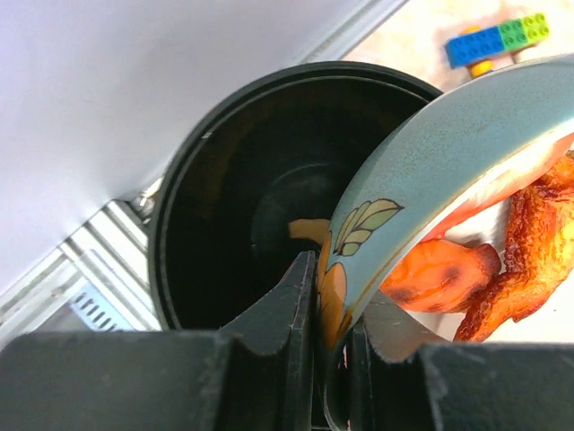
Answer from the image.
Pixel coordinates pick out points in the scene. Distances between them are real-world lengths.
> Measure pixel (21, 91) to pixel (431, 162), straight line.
279 mm
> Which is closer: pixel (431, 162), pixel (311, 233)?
Pixel (431, 162)
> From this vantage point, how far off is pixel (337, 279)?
87 mm
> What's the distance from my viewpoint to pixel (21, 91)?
264 mm
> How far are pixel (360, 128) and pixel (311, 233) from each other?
176 mm
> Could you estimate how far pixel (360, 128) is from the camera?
336 mm
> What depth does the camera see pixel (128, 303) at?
514 mm
